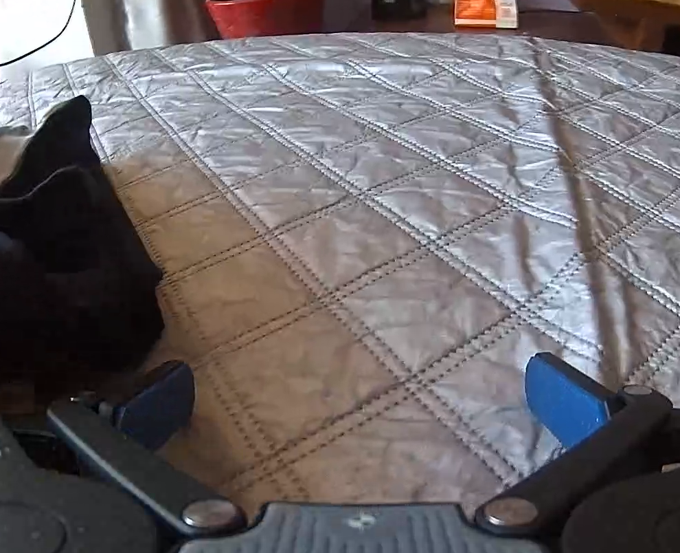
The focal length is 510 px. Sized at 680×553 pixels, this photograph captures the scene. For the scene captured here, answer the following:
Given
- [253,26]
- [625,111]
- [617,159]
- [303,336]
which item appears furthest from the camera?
[253,26]

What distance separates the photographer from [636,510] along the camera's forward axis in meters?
0.06

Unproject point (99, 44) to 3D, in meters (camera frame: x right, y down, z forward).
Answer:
(-0.560, -0.522, 0.994)

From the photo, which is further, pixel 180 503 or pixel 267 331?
pixel 267 331

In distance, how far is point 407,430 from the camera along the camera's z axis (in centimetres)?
13.6

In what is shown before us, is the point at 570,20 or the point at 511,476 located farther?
the point at 570,20

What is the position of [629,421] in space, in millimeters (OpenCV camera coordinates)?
(52, 27, 79)

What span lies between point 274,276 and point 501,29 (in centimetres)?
91.6

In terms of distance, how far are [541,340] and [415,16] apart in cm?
102.7

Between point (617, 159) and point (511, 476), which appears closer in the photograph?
point (511, 476)

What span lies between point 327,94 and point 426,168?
0.12 m

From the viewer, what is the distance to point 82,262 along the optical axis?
170mm

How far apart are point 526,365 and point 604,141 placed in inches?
6.87

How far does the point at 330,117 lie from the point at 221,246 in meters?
0.13

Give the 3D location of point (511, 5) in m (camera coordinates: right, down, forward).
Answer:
(0.335, -0.526, 0.857)

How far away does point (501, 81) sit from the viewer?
31.9 cm

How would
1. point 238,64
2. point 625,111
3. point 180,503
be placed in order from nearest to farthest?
1. point 180,503
2. point 625,111
3. point 238,64

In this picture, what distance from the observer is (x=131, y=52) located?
50.5cm

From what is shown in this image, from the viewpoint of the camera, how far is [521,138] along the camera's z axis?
0.832 feet

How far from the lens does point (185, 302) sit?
0.19 metres

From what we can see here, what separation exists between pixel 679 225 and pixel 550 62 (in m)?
0.21

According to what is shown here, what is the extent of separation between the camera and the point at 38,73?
0.53 m

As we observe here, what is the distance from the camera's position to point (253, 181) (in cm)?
24.8
